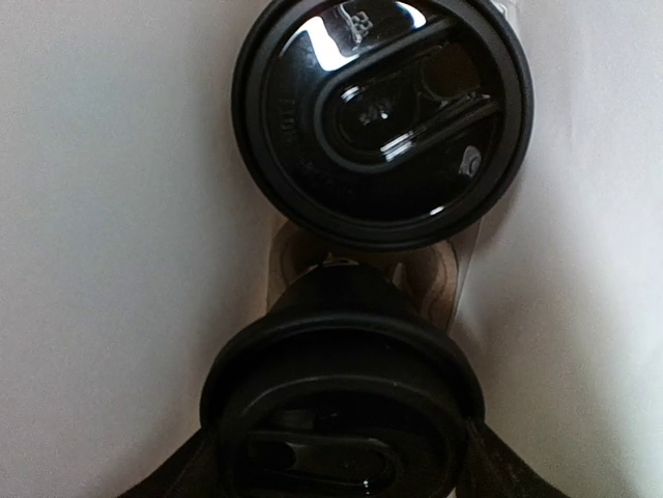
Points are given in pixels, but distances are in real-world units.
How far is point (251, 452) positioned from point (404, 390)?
43 mm

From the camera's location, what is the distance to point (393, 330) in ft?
0.28

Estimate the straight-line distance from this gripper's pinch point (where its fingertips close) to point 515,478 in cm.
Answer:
5.0

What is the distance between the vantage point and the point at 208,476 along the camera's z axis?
77 millimetres

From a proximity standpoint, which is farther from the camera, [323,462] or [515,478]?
[323,462]

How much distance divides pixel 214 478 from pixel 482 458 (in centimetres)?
7.1

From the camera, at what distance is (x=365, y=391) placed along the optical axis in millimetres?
75

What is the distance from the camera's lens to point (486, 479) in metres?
0.07

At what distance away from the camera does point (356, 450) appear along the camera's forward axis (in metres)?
0.08

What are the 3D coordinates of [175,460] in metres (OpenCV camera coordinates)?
(-0.039, 0.047, 0.067)

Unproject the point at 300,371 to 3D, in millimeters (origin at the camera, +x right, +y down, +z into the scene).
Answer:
(-9, 25, 76)

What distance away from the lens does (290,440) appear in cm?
7.7

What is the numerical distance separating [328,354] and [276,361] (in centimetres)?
1.3

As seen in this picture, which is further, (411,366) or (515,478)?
(411,366)

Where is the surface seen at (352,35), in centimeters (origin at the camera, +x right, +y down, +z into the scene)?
(0.4, -7.4, 9.9)

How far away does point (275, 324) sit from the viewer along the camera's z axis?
0.09m

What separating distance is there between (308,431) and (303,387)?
0.01 m

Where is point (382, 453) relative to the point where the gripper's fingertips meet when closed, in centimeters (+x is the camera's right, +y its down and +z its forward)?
(1.0, -0.4, -1.4)

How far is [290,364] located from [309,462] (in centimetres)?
2.9

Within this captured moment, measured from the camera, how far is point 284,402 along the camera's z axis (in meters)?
0.08

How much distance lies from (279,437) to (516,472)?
0.185 ft

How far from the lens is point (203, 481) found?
0.07m
